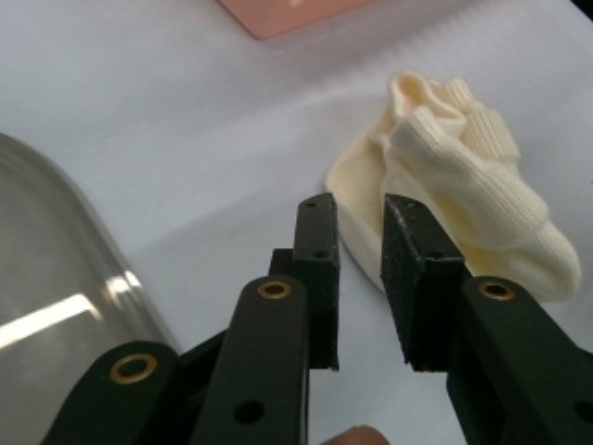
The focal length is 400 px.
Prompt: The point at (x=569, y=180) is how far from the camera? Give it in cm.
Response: 21.1 cm

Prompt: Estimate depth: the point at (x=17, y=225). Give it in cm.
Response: 10.4 cm

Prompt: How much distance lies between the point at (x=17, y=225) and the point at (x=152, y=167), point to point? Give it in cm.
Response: 3.9 cm

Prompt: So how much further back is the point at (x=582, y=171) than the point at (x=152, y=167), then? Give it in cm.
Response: 9.0 cm

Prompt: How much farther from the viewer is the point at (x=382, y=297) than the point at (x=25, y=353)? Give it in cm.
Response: 4.1 cm

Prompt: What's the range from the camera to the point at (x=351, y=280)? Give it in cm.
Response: 13.2 cm

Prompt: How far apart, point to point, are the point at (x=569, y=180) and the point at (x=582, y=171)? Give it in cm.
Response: 1.8 cm

